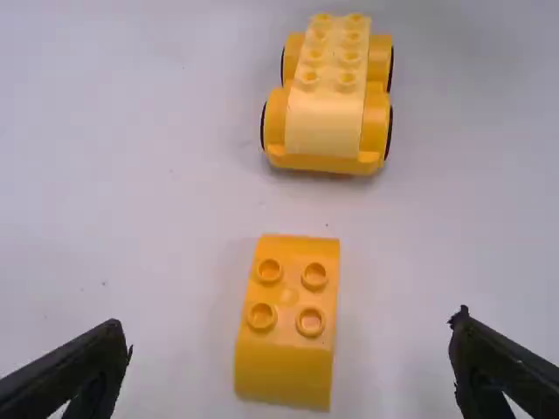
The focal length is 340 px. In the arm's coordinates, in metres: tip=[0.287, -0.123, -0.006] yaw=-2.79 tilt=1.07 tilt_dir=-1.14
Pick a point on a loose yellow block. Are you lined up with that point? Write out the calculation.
Loose yellow block: pixel (284, 367)
Where the gripper would land if it went straight down: (296, 349)
Error right in the image: about -0.004 m
Error up in the image: about -0.004 m
Image right, in the arm's axes = (cos(yaw), sin(yaw)) = (cos(-2.79), sin(-2.79)) = (-0.939, -0.344)
Image up, in the arm's axes = (-sin(yaw), cos(yaw)) = (0.344, -0.939)
Move = error right * image right + error up * image up = -0.004 * (-0.939, -0.344) + (-0.004) * (0.344, -0.939) = (0.002, 0.005) m
New position = tip + move = (0.287, -0.123) + (0.002, 0.005) = (0.289, -0.118) m
Distance to move = sqrt(0.002^2 + 0.005^2) = 0.005 m
Lined up (within 0.02 m)? 0.005 < 0.02, so yes
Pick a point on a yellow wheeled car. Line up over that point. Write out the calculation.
Yellow wheeled car: pixel (323, 122)
Where the gripper would land if it went straight down: (296, 349)
Error right in the image: about 0.016 m
Error up in the image: about 0.087 m
Image right, in the arm's axes = (cos(yaw), sin(yaw)) = (cos(-2.79), sin(-2.79)) = (-0.939, -0.344)
Image up, in the arm's axes = (-sin(yaw), cos(yaw)) = (0.344, -0.939)
Move = error right * image right + error up * image up = 0.016 * (-0.939, -0.344) + 0.087 * (0.344, -0.939) = (0.015, -0.087) m
New position = tip + move = (0.287, -0.123) + (0.015, -0.087) = (0.302, -0.210) m
Distance to move = sqrt(0.015^2 + (-0.087)^2) = 0.088 m
Lined up to begin with (within 0.02 m)? 0.088 >= 0.02, so no
